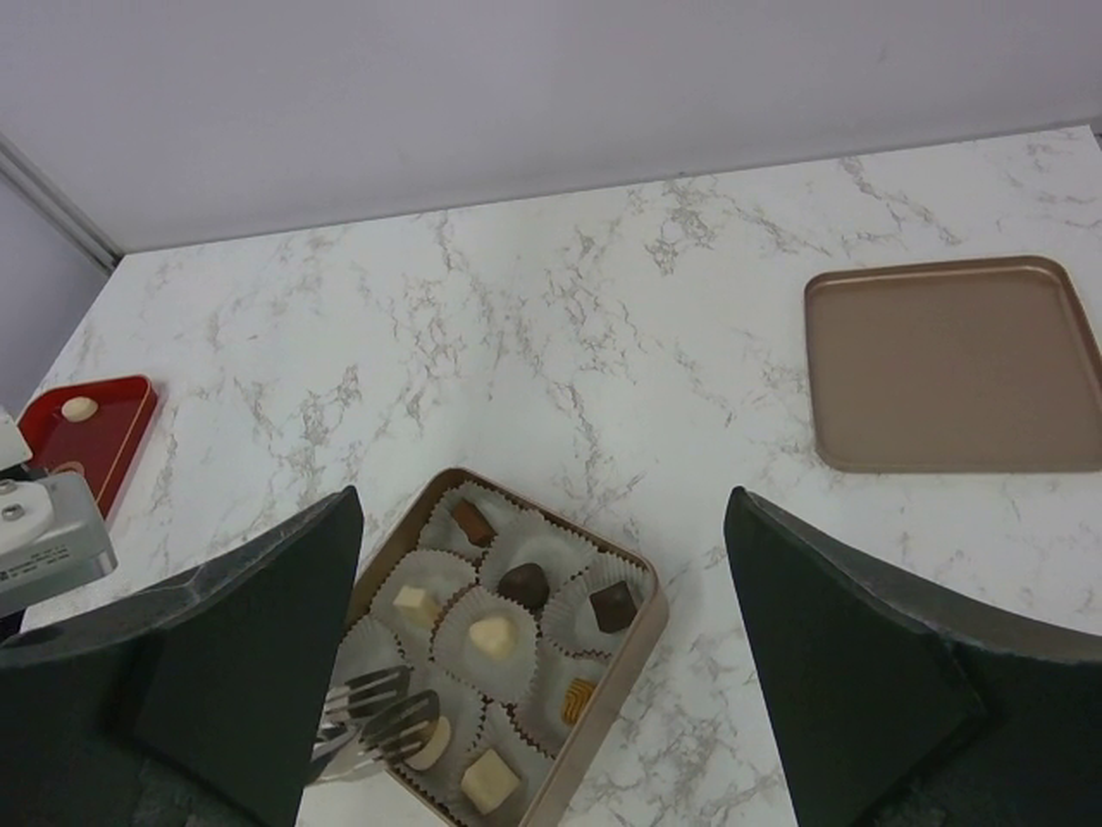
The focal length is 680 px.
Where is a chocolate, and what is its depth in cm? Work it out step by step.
Location: (526, 584)
Opposite edges: (507, 574), (549, 595)
Span in the image = √((549 - 507)² + (595 - 574)²) = 47 px
Physical span ≈ 3.2 cm
Distance = focal length · physical span / span in the image = 680 · 3.2 / 47 = 46.3 cm
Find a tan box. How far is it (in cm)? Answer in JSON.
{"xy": [572, 765], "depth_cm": 37.9}
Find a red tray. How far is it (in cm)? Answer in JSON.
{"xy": [97, 447], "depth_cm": 69.2}
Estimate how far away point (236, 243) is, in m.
0.847
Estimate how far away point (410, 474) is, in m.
0.569
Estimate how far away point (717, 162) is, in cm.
69.8
